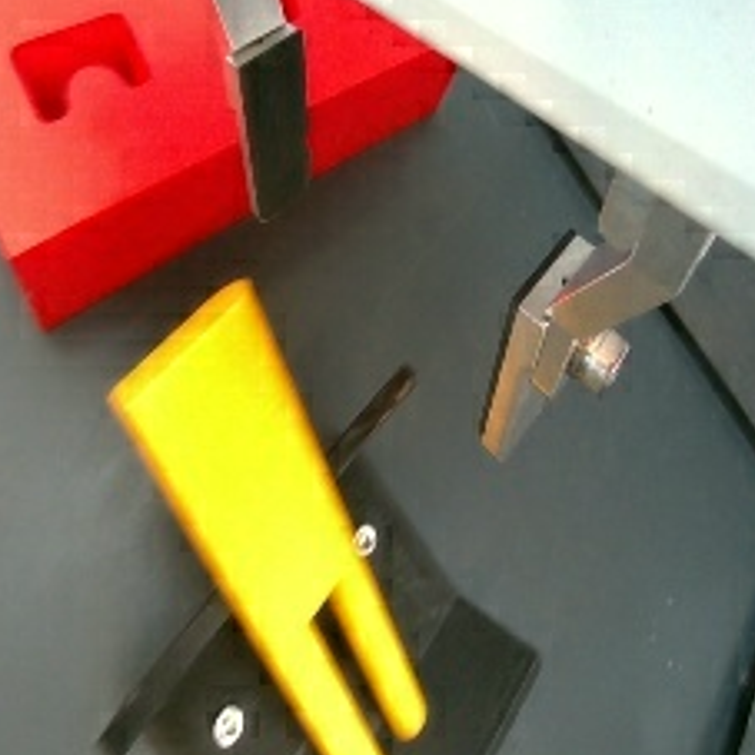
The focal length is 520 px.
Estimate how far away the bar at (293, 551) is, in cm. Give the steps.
Actual span ≈ 4.4 cm
Edge pixels: (216, 585), (351, 527)
Span in pixels = √((351 − 216)² + (585 − 527)²) = 147 px
Distance from the camera = focal length × actual span / span in pixels = 520 × 4.4 / 147 = 15.6 cm
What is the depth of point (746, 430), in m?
0.326
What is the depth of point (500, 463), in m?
0.266
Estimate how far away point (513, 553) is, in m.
0.257
